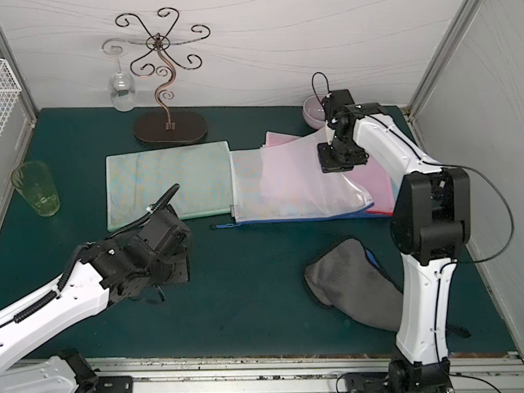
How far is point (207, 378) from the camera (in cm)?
78.3
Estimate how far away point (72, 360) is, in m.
0.67
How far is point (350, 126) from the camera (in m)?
0.76
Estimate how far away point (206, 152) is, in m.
1.14
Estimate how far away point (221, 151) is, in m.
1.14
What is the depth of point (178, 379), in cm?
78.3
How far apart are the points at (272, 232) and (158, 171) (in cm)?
34.5
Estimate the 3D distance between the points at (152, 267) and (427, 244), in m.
0.41
